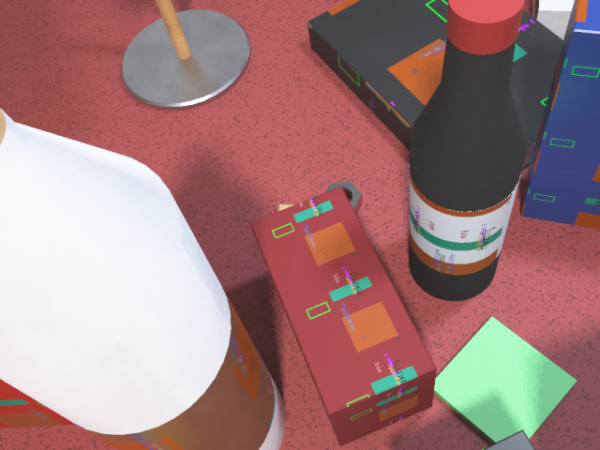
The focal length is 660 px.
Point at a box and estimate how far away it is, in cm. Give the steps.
Location: (346, 316)
Edge pixels: (303, 200), (394, 422)
Size in pixels = sqrt((394 - 303)^2 + (422 - 200)^2) = 240 px
Physical size ≈ 14.6 cm
Depth = focal length * physical size / size in pixels = 660 * 14.6 / 240 = 40.1 cm
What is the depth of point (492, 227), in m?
0.37
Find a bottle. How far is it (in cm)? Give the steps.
Location: (467, 154)
Edge pixels: (410, 150), (526, 150)
Size in pixels = 526 - 410 = 116 px
Physical size ≈ 5.8 cm
Depth = focal length * physical size / size in pixels = 660 * 5.8 / 116 = 33.0 cm
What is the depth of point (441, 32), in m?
0.54
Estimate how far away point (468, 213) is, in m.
0.35
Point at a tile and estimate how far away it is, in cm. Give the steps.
Location: (502, 383)
Edge pixels: (469, 424), (532, 347)
Size in pixels = sqrt((532 - 469)^2 + (424 - 347)^2) = 99 px
Physical size ≈ 6.4 cm
Depth = focal length * physical size / size in pixels = 660 * 6.4 / 99 = 42.7 cm
